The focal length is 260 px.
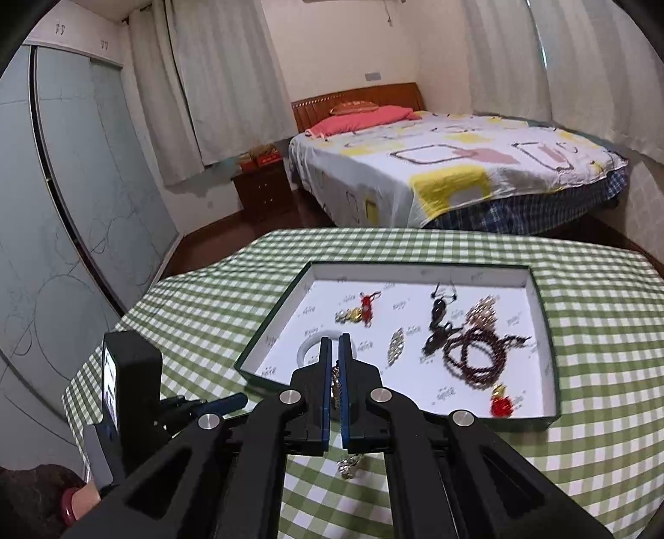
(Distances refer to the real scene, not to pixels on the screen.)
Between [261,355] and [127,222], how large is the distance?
180.0cm

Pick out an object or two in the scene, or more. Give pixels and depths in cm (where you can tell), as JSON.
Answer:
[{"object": "sliding wardrobe", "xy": [54, 207]}, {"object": "bed", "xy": [439, 164], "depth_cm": 57.7}, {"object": "tray", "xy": [264, 335], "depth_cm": 31.3}, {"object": "nightstand", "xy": [259, 190], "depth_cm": 208.7}]

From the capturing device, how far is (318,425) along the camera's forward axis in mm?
69

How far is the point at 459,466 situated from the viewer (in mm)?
46

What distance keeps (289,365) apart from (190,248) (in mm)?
2344

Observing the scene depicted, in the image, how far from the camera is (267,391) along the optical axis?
26.8 cm

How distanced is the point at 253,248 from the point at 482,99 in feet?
6.578

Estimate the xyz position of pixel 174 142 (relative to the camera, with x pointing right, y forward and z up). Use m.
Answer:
(-1.414, 1.847, 1.158)

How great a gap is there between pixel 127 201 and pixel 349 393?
2115mm

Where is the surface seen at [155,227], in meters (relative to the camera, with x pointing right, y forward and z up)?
(-1.498, 1.850, 0.370)

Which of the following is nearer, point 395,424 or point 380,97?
point 395,424

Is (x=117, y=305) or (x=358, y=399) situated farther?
(x=117, y=305)

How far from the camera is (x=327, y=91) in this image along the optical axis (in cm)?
212.1

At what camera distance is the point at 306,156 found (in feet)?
5.276

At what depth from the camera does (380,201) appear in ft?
2.148

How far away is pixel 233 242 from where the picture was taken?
6.664 feet

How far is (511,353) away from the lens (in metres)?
0.219

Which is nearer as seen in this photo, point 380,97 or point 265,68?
point 265,68
